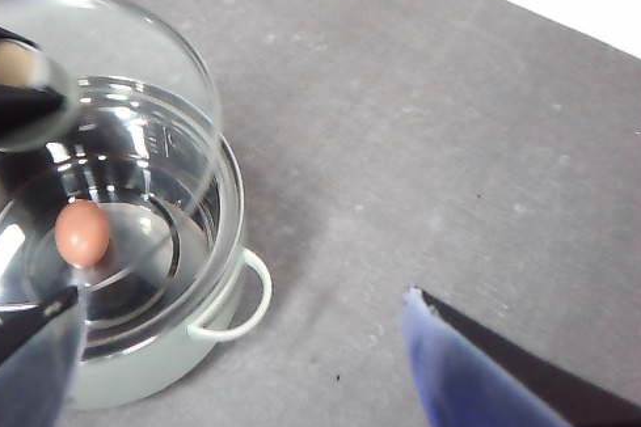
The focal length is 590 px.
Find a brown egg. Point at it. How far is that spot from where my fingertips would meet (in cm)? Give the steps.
Where the fingertips would meet: at (244, 300), depth ≈ 13.4 cm
Brown egg: at (84, 235), depth ≈ 45.9 cm
Forward = object depth - fingertip depth = 45.9 - 13.4 = 32.5 cm
Right of the fingertips ≈ -12.4 cm
Down from the fingertips ≈ 1.2 cm
Distance = √(forward² + right² + down²) = √(32.5² + (-12.4)² + 1.2²) = 34.8 cm
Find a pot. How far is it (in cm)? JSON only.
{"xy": [210, 321], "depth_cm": 41.1}
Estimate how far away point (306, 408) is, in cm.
48.2
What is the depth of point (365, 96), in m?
0.652
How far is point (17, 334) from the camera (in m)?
0.085
